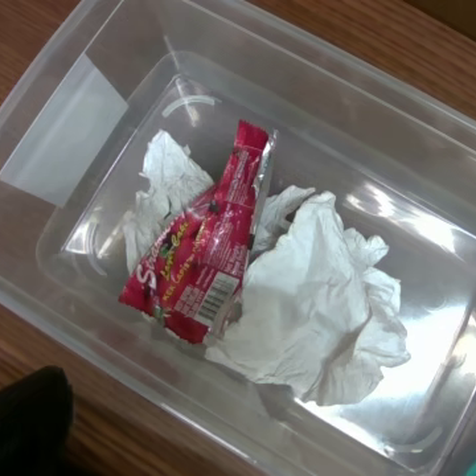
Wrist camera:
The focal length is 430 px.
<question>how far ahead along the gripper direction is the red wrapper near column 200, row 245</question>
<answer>16.7 cm.</answer>
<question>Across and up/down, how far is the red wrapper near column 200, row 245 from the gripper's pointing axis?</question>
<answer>Left: 4.7 cm; down: 4.9 cm.</answer>
